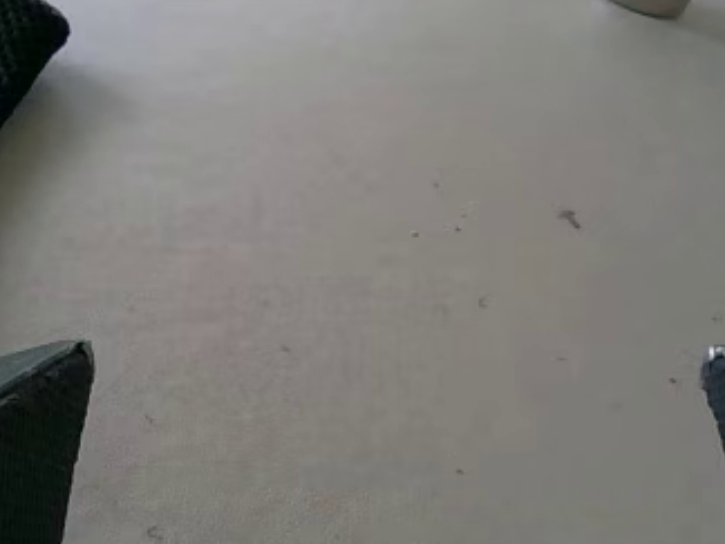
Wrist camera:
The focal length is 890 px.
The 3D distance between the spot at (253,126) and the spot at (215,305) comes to 8 cm.
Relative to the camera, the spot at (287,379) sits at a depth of 17 cm.
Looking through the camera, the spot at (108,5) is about 28 cm away.
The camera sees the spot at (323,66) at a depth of 28 cm.
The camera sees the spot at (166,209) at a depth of 21 cm.
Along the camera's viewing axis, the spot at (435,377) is 18 cm out.
